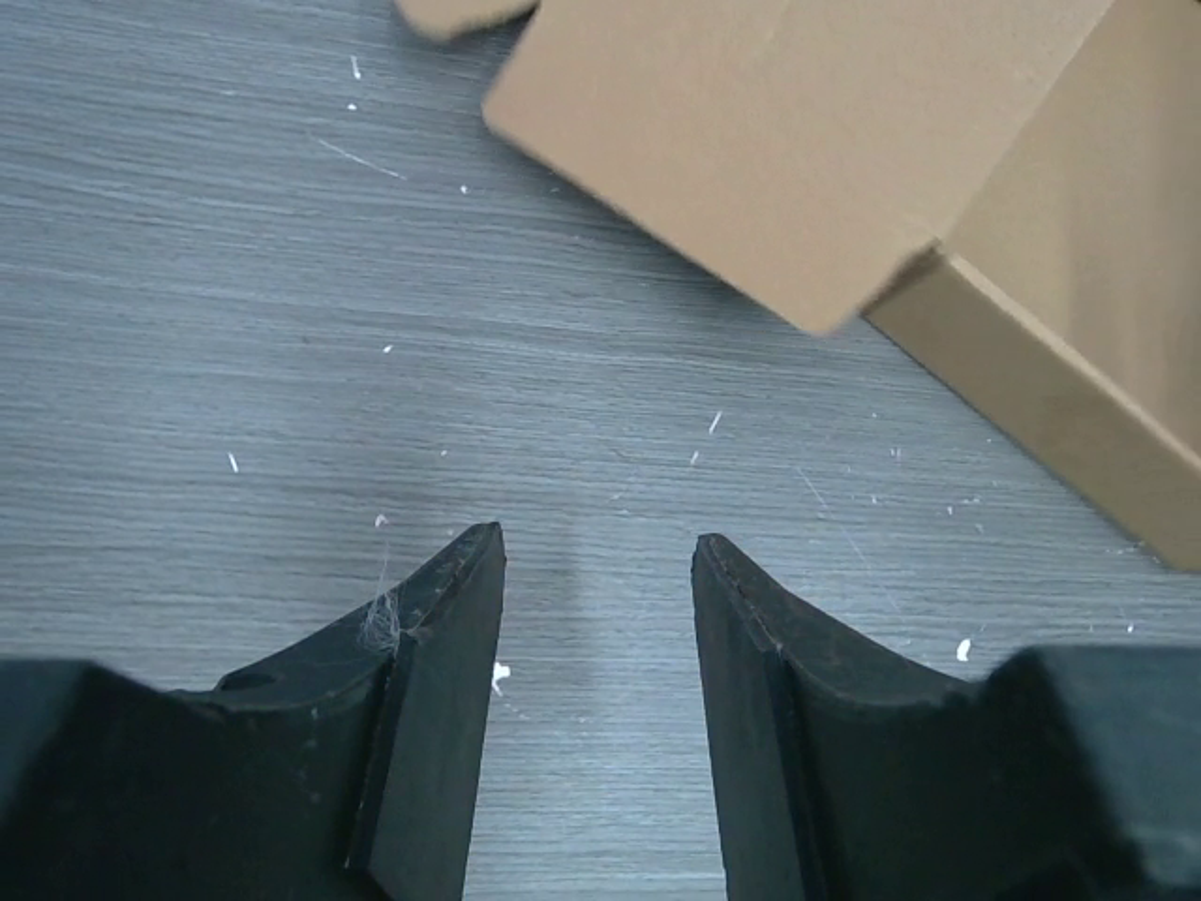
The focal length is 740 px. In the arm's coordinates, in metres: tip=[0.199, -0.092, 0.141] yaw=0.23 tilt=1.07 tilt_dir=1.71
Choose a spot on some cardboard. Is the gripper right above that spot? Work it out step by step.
Cardboard: pixel (972, 173)
Where the gripper would land: (535, 559)
Gap right in the image: about 0.143 m
Gap up in the image: about 0.134 m
Image right, in the arm's axes = (cos(yaw), sin(yaw)) = (cos(0.23), sin(0.23)) = (0.974, 0.228)
Image up, in the arm's axes = (-sin(yaw), cos(yaw)) = (-0.228, 0.974)
Move = gap right * image right + gap up * image up = 0.143 * (0.974, 0.228) + 0.134 * (-0.228, 0.974) = (0.109, 0.163) m
Goal = tip + move = (0.199, -0.092) + (0.109, 0.163) = (0.308, 0.071) m
Distance to move = sqrt(0.109^2 + 0.163^2) = 0.196 m
Lined up (within 0.02 m)? 0.196 >= 0.02, so no
